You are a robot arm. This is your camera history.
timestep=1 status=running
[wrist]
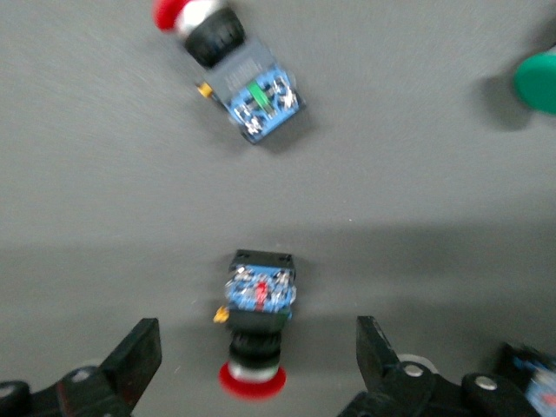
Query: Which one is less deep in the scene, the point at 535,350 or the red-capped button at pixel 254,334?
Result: red-capped button at pixel 254,334
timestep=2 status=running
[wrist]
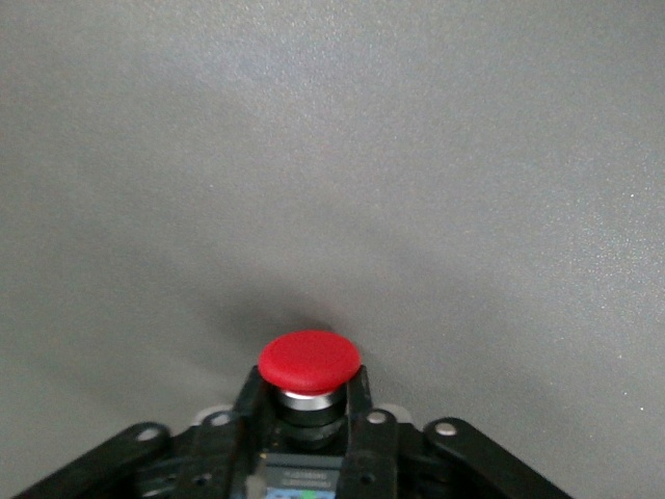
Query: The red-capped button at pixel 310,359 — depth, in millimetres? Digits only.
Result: 150
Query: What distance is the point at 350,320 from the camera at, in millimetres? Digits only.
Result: 172
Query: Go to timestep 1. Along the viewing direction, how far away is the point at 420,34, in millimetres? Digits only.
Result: 182
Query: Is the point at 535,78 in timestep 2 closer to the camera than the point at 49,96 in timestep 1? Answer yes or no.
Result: Yes.
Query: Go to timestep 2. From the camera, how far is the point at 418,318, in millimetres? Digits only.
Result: 170
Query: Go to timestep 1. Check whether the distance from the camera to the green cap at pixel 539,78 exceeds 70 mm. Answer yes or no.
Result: Yes.
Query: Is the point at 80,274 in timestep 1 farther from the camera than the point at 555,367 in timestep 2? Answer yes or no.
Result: Yes.
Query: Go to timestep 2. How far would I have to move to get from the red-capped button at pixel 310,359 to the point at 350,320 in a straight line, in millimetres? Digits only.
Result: 29
